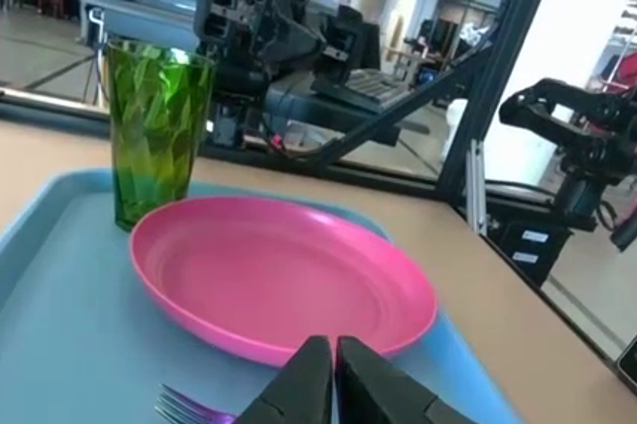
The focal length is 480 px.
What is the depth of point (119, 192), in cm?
43.8
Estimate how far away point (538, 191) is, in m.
0.875
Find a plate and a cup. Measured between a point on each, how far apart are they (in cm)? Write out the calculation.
Plate: at (286, 275), depth ≈ 42.9 cm
Cup: at (157, 127), depth ≈ 40.7 cm
Difference in the image plane ≈ 16.7 cm
Depth difference = 42.9 - 40.7 = 2.2 cm
Straight-line distance = sqrt(difference in the image plane^2 + depth difference^2) = sqrt(16.7^2 + 2.2^2) = 16.8 cm
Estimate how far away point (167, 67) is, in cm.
38.5
